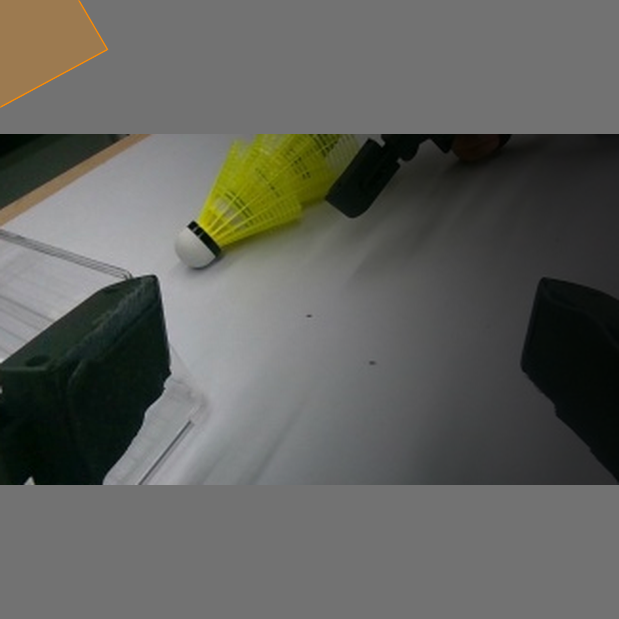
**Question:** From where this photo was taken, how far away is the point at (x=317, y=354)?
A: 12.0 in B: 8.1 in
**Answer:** B: 8.1 in

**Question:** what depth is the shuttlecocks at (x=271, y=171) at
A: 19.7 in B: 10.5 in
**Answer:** B: 10.5 in

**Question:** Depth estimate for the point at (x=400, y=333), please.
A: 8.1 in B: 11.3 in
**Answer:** A: 8.1 in

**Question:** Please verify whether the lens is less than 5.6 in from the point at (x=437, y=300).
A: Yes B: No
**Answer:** B: No

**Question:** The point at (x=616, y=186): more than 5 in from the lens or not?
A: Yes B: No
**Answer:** A: Yes

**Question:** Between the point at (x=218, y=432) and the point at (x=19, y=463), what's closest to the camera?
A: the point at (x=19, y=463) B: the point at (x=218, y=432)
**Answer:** A: the point at (x=19, y=463)

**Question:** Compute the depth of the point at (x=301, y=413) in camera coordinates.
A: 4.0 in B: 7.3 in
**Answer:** B: 7.3 in

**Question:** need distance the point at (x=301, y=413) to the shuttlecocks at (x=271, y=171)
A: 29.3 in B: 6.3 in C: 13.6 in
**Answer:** B: 6.3 in

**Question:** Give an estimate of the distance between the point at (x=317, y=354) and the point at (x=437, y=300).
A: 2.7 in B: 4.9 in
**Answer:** A: 2.7 in

